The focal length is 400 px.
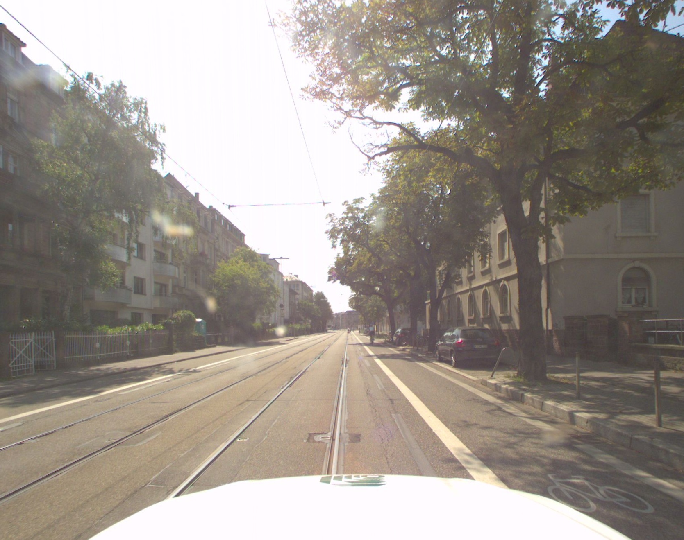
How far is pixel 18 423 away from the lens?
258 inches

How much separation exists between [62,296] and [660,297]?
29.1 metres

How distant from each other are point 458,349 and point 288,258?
97.2 feet

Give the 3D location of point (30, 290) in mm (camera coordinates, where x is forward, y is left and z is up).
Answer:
(19748, 15282, -1060)

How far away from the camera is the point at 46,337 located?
15.2 meters

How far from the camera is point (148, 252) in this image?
1357 inches

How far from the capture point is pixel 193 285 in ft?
145

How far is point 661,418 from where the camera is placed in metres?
5.25

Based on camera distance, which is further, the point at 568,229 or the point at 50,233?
the point at 50,233

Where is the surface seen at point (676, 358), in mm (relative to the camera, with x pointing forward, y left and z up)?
(10294, -8926, -2339)

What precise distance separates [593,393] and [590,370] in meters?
4.07

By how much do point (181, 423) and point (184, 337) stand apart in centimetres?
2395

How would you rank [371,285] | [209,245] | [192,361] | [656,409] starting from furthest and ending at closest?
[209,245], [371,285], [192,361], [656,409]

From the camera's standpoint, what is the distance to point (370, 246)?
3037 cm

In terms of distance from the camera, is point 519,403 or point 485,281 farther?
point 485,281

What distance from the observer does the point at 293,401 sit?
8.04 m

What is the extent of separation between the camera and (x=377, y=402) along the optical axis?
7755mm

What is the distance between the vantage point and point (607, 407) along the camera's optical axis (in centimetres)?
649

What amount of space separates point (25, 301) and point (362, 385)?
805 inches

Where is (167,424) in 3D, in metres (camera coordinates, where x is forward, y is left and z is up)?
(6.11, 2.79, -2.45)

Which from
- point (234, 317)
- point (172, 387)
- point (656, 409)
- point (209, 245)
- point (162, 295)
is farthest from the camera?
point (209, 245)

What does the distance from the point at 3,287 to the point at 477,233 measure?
2325 centimetres

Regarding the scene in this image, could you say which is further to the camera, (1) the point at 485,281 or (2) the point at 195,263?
(2) the point at 195,263
